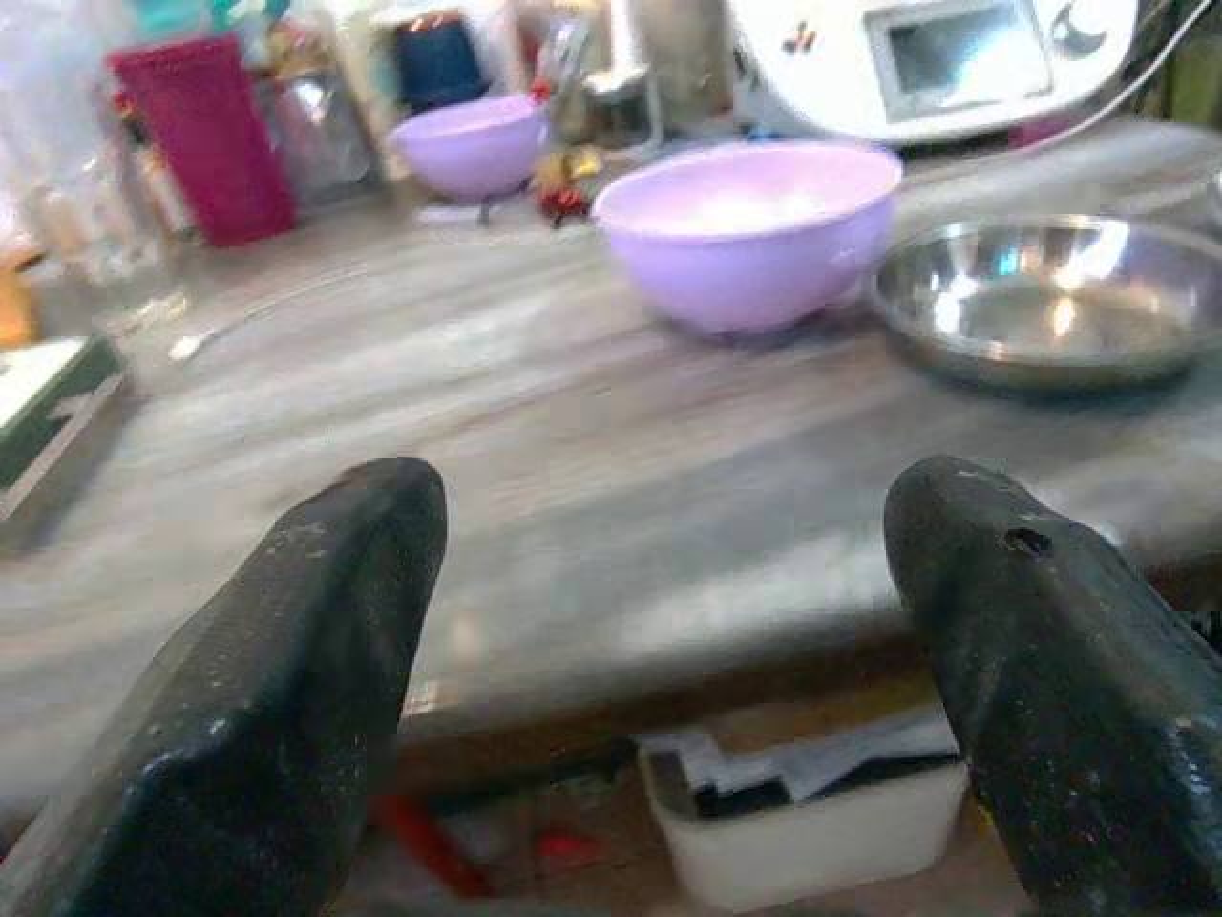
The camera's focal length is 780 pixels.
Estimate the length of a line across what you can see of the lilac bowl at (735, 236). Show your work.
Physical size ≈ 12.1 cm
Edge pixels: (606, 236), (888, 236)
Size in pixels = 888 - 606 = 282 px
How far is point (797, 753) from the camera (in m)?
0.668
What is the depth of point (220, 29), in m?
0.656
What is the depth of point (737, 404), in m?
0.306
